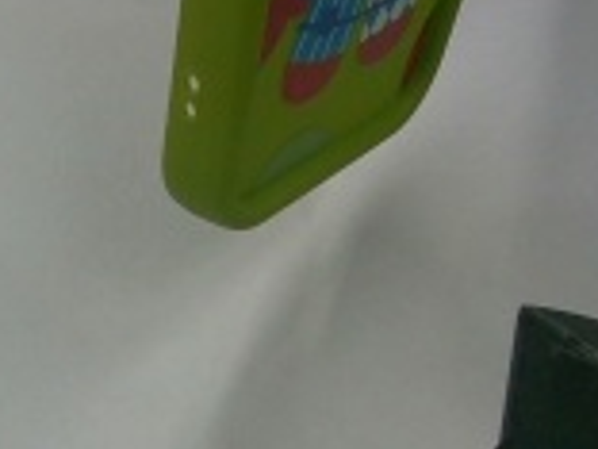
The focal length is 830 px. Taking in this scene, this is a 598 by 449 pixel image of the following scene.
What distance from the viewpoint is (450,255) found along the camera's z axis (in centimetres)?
20.5

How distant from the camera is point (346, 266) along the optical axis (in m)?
0.20

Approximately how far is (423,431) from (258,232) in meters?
0.06

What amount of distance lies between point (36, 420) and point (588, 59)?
0.19 m

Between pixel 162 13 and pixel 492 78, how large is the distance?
9.9 centimetres

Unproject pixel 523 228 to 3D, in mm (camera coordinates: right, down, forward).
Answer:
(53, 2, 213)

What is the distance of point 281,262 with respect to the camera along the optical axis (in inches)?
7.81

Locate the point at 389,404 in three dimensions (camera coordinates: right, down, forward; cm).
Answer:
(1.8, 3.8, 17.6)

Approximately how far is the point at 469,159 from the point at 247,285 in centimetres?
7.2

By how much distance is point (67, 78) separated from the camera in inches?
9.32

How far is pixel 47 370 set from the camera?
0.17m

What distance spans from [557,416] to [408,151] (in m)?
0.15

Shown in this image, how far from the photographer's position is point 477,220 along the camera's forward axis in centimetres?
21.4

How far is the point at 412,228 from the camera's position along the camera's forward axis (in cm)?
21.0

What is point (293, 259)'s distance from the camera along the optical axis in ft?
0.66

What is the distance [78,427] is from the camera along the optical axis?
16.3 cm

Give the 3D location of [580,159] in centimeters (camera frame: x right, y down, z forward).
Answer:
(7.1, -1.6, 23.2)
